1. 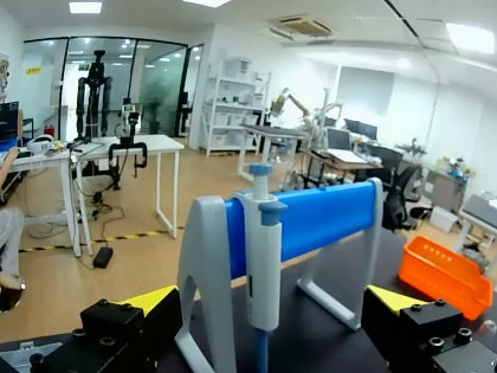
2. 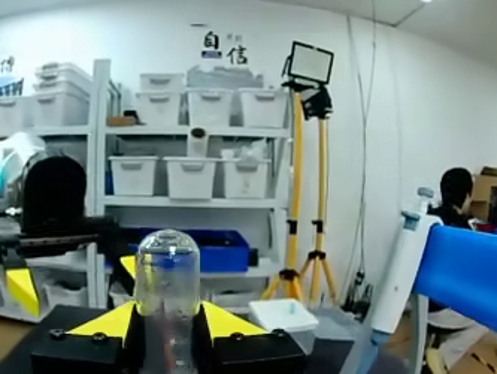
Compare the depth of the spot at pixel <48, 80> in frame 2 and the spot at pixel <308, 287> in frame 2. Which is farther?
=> spot at pixel <308, 287> in frame 2
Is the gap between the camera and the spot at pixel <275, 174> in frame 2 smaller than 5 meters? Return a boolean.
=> true
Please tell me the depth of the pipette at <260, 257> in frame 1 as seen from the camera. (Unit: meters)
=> 0.19
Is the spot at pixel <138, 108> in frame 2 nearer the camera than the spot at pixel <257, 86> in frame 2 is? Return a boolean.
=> true
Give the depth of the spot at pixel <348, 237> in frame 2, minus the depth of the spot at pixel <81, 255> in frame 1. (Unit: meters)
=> 1.04
